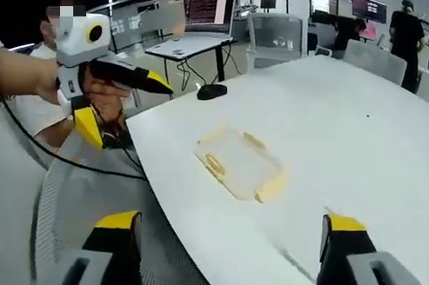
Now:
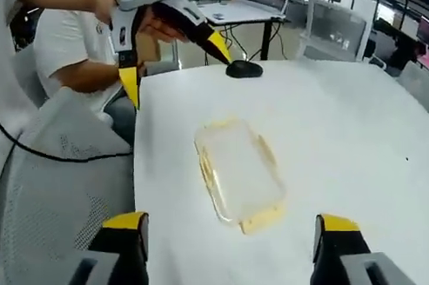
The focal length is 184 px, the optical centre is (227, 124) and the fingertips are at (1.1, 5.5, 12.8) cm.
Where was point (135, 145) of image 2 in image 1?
[144, 169]
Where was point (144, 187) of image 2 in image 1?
[166, 197]
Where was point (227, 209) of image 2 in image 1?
[241, 190]
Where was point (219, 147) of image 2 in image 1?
[217, 151]
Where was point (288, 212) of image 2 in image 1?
[291, 179]
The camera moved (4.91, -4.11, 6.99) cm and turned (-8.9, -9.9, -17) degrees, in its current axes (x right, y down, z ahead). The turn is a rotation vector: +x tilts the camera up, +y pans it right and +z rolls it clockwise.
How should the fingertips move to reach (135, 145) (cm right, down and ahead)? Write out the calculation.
Match in image 1: (144, 169)
Lens distortion: significant, but it mostly cancels in the depth
Without the rotation = (144, 169) rotated by (8.9, 9.9, 17) degrees = (176, 119)
Disparity in x = 176 − 135 = 41 px
Pixels from centre = 176 − 227 = -51 px
Depth = (focal length × move right − pixels from centre × move ahead) / disparity = (184 × 4.91 − (-51) × 6.99) / 41 = (903.44 − (-356.49)) / 41 = 1259.93 / 41 = 30.7 cm
Right of the camera ≈ -17.0 cm
Down from the camera ≈ 3.9 cm
From the fingertips = (right, down, depth) − fingertips = (-17.0, 3.9, 30.7) − (1.1, 5.5, 12.8) = (-18.1, -1.6, 17.9) cm
Is that point where the fingertips would close? no
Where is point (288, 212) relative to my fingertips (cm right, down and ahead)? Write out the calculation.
Match in image 1: (291, 179)
Lens distortion: too large to triangulate
Estimated depth ≈ 23.1 cm
Right of the camera ≈ 8.7 cm
Down from the camera ≈ 12.6 cm
From the fingertips = (right, down, depth) − fingertips = (8.7, 12.6, 23.1) − (1.1, 5.5, 12.8) = (7.6, 7.1, 10.3) cm
Is that point where the fingertips would close? no
